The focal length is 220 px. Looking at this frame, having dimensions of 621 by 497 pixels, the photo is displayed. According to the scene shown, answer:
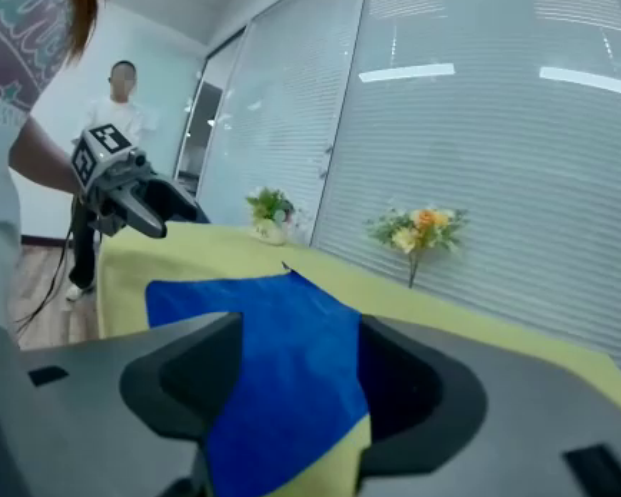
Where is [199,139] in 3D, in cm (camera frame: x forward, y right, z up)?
(205.9, -126.6, 120.5)

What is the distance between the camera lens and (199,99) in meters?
1.87

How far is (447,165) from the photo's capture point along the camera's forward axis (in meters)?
0.51

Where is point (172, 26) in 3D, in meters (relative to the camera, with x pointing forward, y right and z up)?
(1.286, -1.478, 2.304)

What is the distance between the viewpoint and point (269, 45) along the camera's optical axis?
978mm

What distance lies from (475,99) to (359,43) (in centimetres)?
52.7

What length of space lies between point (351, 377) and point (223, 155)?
4.522 ft

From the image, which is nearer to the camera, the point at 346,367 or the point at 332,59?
the point at 346,367

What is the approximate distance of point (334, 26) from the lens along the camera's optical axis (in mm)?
685

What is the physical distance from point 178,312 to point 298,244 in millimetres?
584

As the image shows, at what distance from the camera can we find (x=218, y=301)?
28.9cm

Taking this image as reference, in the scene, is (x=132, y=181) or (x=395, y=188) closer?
(x=132, y=181)

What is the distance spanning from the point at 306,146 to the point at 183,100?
1995mm

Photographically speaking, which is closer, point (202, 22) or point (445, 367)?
point (445, 367)

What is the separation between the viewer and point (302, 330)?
0.915 ft

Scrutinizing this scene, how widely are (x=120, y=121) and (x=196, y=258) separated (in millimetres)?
1330

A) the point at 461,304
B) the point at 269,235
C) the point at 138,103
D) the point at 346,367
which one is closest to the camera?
the point at 346,367

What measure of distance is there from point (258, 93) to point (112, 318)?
1.28m

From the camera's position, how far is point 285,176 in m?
0.88

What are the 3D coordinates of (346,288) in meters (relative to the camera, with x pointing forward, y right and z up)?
(0.479, 0.080, -0.089)

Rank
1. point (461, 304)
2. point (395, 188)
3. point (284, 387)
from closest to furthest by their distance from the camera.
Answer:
point (284, 387)
point (461, 304)
point (395, 188)

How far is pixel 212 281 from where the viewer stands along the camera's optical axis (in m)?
0.34

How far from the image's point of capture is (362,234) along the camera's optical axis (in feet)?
2.23
